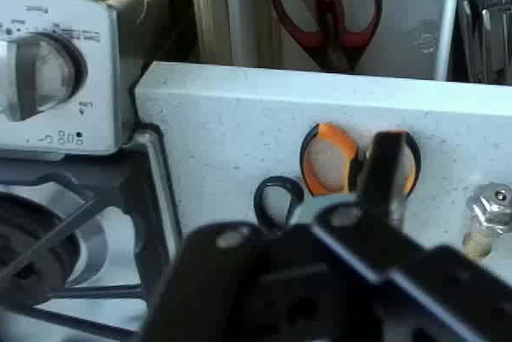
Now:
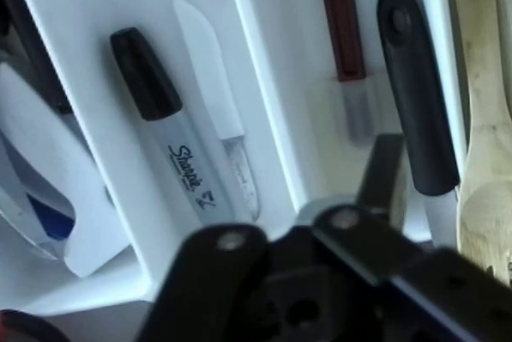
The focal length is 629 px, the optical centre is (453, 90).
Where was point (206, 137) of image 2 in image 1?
out of view
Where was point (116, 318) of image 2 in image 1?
[414, 0]
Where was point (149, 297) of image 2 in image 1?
out of view
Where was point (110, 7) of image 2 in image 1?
out of view
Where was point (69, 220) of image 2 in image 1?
out of view
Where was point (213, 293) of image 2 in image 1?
on the gripper
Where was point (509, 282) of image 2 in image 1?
out of view
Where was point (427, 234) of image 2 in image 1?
out of view
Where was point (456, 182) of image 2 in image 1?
out of view
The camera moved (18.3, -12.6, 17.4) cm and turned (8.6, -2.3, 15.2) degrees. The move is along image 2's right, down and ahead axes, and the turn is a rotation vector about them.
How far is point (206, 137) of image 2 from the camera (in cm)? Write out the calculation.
Same point in image 1: out of view, so can't triangulate
Estimated depth: about 37.4 cm
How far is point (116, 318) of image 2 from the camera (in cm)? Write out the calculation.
Same point in image 1: (414, 0)
Lens distortion: small
Corrected for the turn = (414, 0) rotated by (-8.6, 2.3, -15.2) degrees = (430, 104)
Disparity in x = 430 - 116 = 314 px
Pixels from centre = 430 - 453 = -23 px
Depth = (focal length * move right - pixels from centre * move ahead) / disparity = (629 * 18.3 - (-23) * 17.4) / 314 = (11510.7 - (-400.2)) / 314 = 11910.9 / 314 = 37.9 cm
